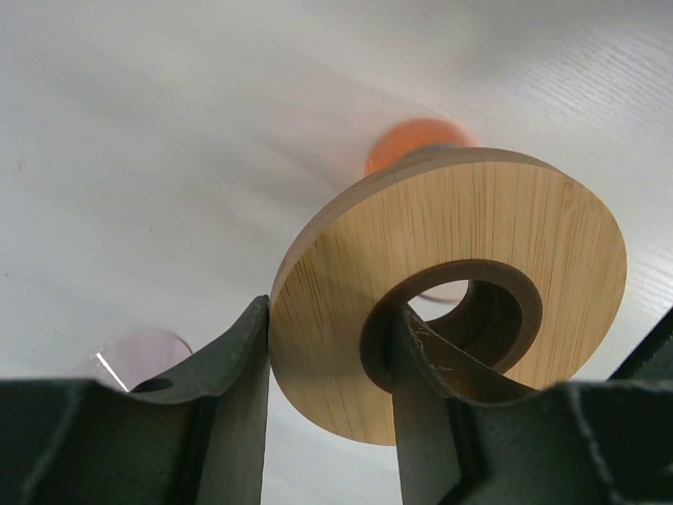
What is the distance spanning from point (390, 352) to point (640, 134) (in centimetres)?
27.5

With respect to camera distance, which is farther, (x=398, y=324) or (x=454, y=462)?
(x=398, y=324)

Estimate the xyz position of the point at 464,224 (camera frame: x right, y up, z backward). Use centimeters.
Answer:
(3.6, 0.9, -11.8)

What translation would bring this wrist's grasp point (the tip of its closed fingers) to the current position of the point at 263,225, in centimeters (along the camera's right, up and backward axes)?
(-5.9, 4.2, -18.0)

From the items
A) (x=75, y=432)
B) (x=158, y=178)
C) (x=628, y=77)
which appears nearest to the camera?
(x=75, y=432)

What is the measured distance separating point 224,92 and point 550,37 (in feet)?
0.739

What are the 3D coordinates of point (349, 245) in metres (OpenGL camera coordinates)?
(0.003, 0.003, -0.118)

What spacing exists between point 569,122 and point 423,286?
232mm

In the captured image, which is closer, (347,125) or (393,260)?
(393,260)

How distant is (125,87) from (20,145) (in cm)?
10.4

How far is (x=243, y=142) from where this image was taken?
307 mm

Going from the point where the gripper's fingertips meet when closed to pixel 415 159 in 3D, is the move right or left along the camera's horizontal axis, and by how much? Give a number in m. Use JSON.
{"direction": "right", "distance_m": 0.024}

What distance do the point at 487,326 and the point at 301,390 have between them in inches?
2.94

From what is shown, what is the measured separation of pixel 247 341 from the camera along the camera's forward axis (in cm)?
10.1

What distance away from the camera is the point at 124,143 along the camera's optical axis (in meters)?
0.314

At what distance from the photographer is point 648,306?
32.9cm

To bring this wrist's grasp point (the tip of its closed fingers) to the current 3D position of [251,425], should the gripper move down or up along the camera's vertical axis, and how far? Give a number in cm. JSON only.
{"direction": "down", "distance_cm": 1.9}

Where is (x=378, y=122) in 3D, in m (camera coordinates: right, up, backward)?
(0.027, 0.096, -0.295)

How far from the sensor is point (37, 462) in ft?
0.104

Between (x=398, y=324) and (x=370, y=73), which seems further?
(x=370, y=73)

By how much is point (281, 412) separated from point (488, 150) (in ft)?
1.129

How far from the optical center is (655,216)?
303 mm

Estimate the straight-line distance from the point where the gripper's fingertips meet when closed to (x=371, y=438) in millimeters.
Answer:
54

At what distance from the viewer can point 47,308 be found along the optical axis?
0.374 m

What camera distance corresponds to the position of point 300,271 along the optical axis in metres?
0.120

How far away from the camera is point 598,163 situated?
11.54 inches

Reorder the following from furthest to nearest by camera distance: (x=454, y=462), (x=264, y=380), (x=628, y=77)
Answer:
(x=628, y=77) → (x=264, y=380) → (x=454, y=462)
